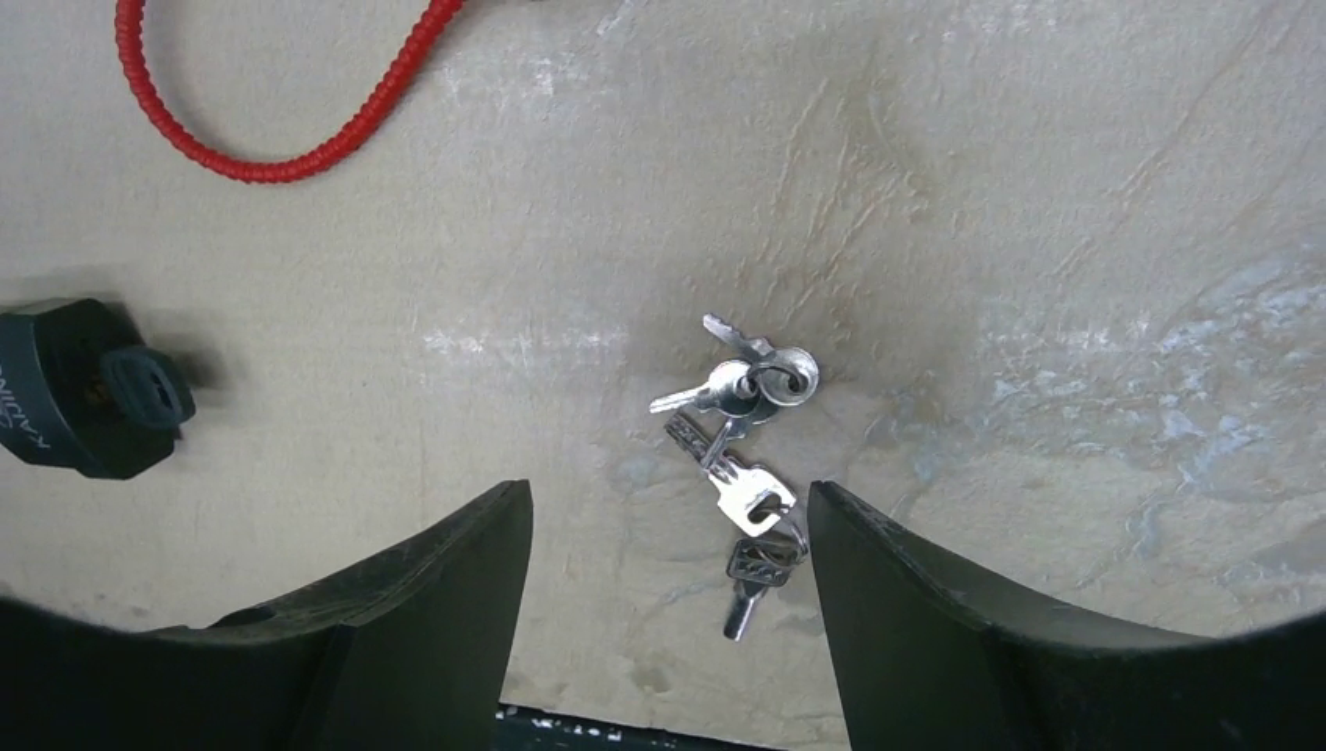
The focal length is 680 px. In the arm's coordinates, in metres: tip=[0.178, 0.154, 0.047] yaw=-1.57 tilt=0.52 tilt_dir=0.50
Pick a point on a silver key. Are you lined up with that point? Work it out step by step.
Silver key: at (757, 499)
Going straight down, the gripper lands at: (705, 434)
Error right in the image: about 0.015 m
Error up in the image: about -0.018 m
Image right, in the arm's axes = (cos(yaw), sin(yaw)) = (cos(-1.57), sin(-1.57)) = (0.001, -1.000)
Image up, in the arm's axes = (-sin(yaw), cos(yaw)) = (1.000, 0.001)
Move = error right * image right + error up * image up = 0.015 * (0.001, -1.000) + (-0.018) * (1.000, 0.001) = (-0.018, -0.015) m
Goal = tip + move = (0.178, 0.154) + (-0.018, -0.015) = (0.160, 0.139) m
Distance to move = sqrt((-0.018)^2 + (-0.015)^2) = 0.023 m
Lined up (within 0.02 m)? 0.023 >= 0.02, so no
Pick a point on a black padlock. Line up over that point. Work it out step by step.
Black padlock: at (94, 390)
Going straight down, the gripper lands at: (705, 434)
Error right in the image: about -0.186 m
Error up in the image: about 0.002 m
Image right, in the arm's axes = (cos(yaw), sin(yaw)) = (cos(-1.57), sin(-1.57)) = (0.001, -1.000)
Image up, in the arm's axes = (-sin(yaw), cos(yaw)) = (1.000, 0.001)
Move = error right * image right + error up * image up = -0.186 * (0.001, -1.000) + 0.002 * (1.000, 0.001) = (0.002, 0.186) m
Goal = tip + move = (0.178, 0.154) + (0.002, 0.186) = (0.180, 0.340) m
Distance to move = sqrt(0.002^2 + 0.186^2) = 0.186 m
Lined up to begin with (within 0.02 m)? 0.186 >= 0.02, so no
